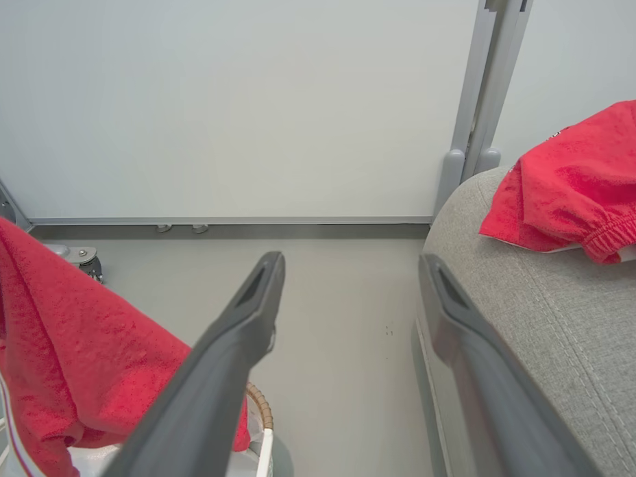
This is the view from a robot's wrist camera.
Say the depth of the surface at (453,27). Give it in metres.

Depth: 0.507m.

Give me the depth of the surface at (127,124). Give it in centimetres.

Maybe 64.1cm.

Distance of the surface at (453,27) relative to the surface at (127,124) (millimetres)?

About 597mm.

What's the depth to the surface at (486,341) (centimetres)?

Approximately 7.2cm.

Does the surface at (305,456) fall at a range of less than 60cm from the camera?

Yes

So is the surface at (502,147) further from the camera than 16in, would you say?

Yes

